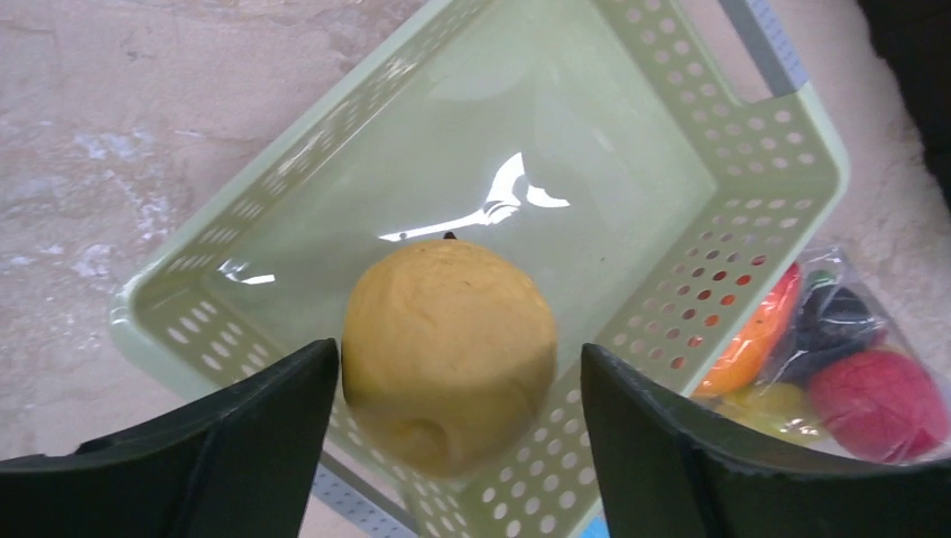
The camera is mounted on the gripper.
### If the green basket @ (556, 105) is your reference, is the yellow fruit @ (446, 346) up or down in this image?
down

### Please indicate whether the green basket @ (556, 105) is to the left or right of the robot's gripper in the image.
right

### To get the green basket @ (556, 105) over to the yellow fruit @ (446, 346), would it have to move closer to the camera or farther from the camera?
closer

